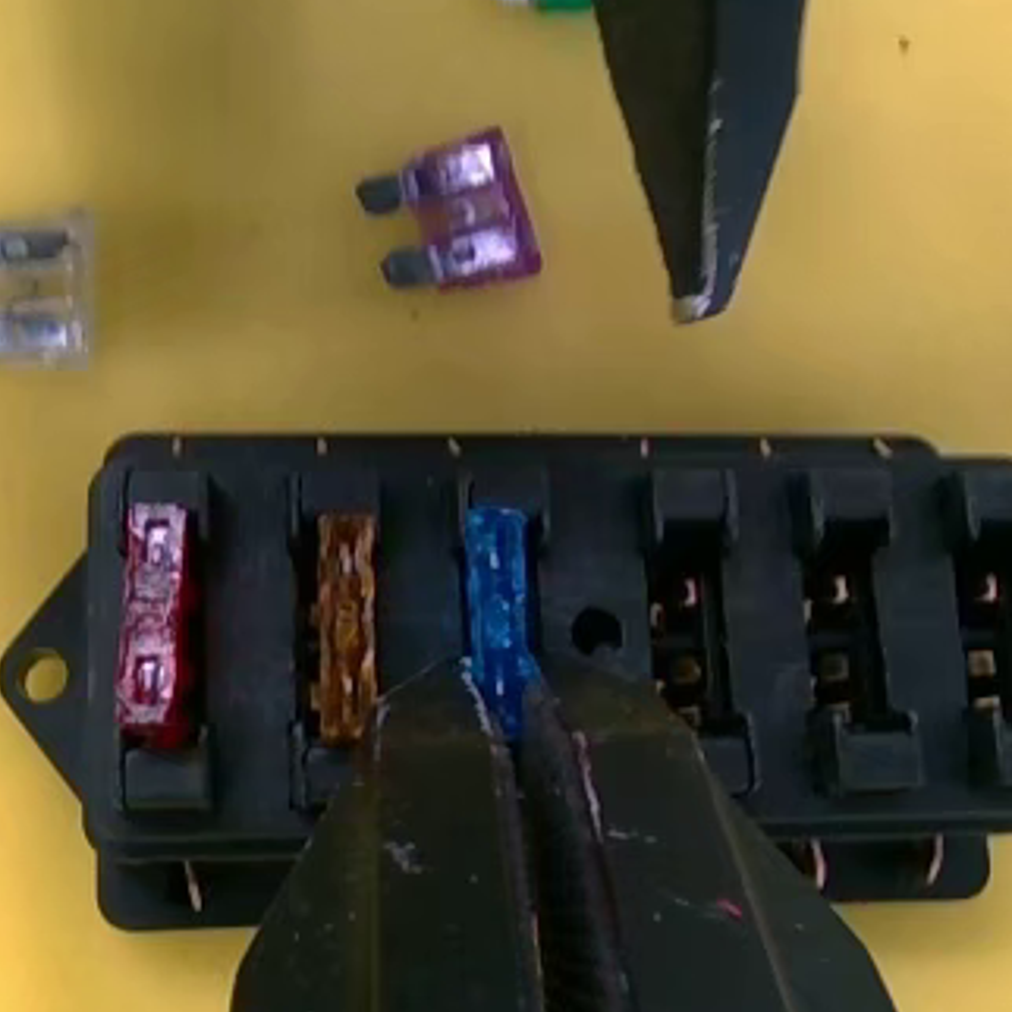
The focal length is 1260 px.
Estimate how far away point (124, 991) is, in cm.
13.0
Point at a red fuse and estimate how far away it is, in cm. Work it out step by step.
Location: (155, 658)
Edge pixels: (157, 504), (157, 746)
Apparent span = 746 − 504 = 242 px
Real span ≈ 2.2 cm
Distance = focal length × real span ÷ apparent span = 1260 × 2.2 ÷ 242 = 11.5 cm
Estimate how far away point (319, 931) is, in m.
0.067
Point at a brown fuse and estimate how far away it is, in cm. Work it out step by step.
Location: (337, 705)
Edge pixels: (344, 513), (344, 743)
Apparent span = 743 − 513 = 230 px
Real span ≈ 2.1 cm
Distance = focal length × real span ÷ apparent span = 1260 × 2.1 ÷ 230 = 11.5 cm
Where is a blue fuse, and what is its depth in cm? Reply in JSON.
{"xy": [498, 532], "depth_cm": 11.5}
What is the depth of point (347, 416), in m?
0.146
